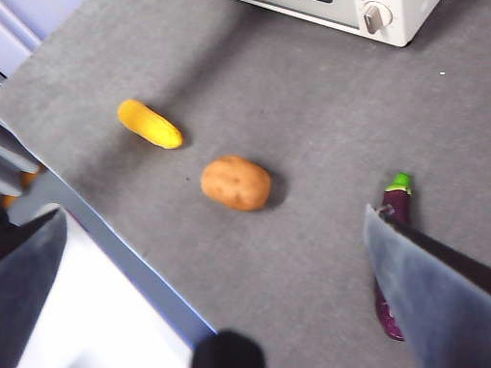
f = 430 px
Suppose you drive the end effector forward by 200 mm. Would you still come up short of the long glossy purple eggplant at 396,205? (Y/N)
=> Y
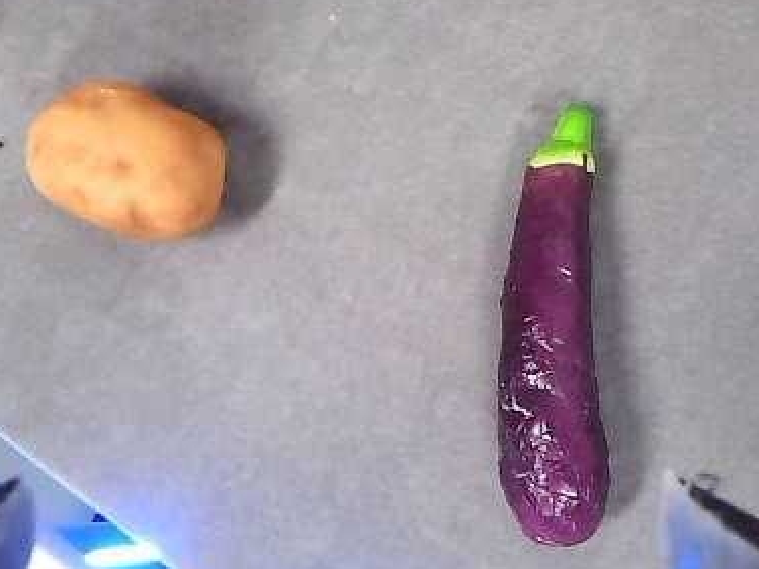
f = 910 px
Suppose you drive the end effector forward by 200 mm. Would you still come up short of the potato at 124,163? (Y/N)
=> Y
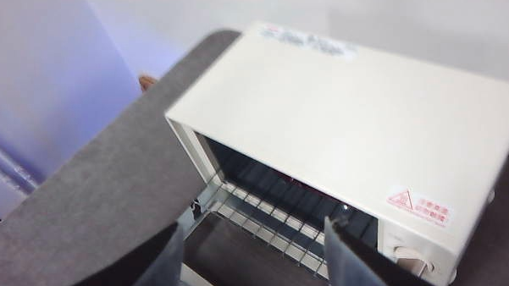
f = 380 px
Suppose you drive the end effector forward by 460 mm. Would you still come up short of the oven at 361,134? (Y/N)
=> N
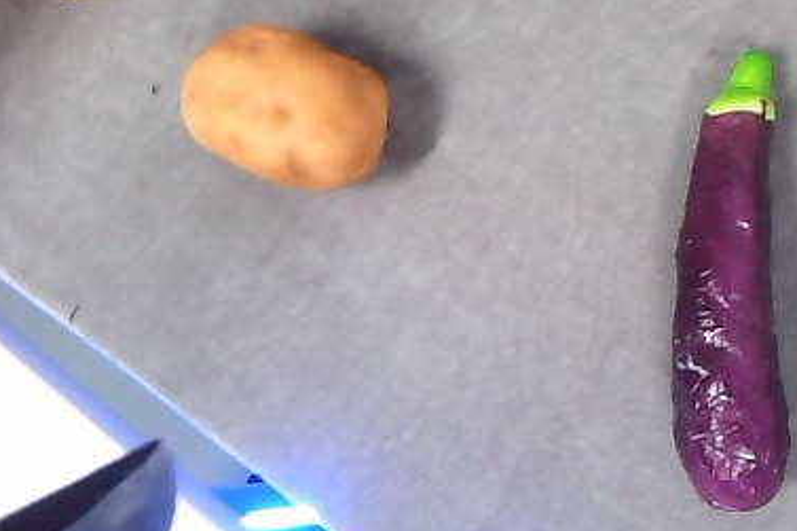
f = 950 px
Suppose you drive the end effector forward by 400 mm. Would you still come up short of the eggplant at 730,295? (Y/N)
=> N
